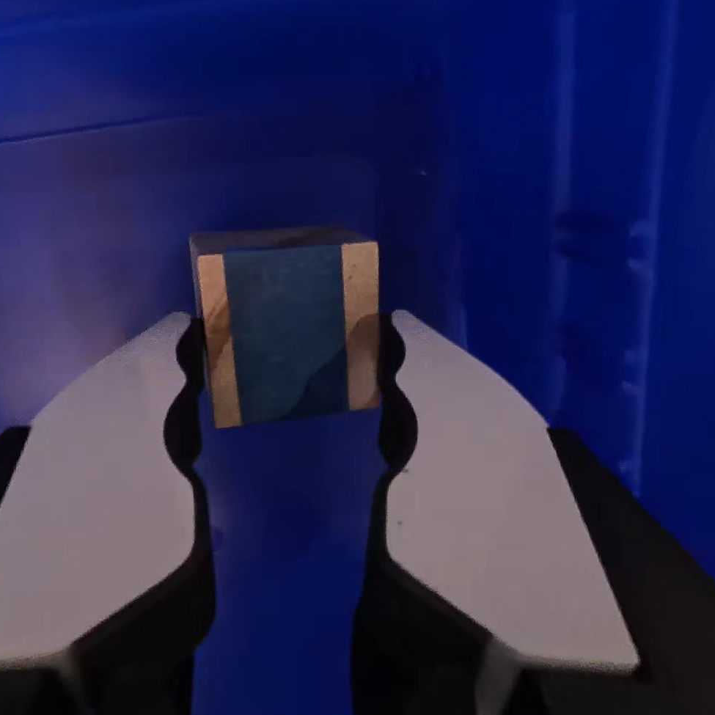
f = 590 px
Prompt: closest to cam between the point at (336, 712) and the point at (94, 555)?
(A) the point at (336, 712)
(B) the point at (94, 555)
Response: B

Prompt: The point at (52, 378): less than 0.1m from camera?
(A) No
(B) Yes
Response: A

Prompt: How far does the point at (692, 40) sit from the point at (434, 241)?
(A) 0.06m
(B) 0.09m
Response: B

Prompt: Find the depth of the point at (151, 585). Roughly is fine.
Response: 0.07m.

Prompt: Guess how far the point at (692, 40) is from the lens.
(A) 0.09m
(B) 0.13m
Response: A

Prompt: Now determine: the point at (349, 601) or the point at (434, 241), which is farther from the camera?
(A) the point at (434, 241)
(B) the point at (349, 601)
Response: B

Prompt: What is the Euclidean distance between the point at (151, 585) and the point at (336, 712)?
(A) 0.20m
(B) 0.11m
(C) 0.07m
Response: A

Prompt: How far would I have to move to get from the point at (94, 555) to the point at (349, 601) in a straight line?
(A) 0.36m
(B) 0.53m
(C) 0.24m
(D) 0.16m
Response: D

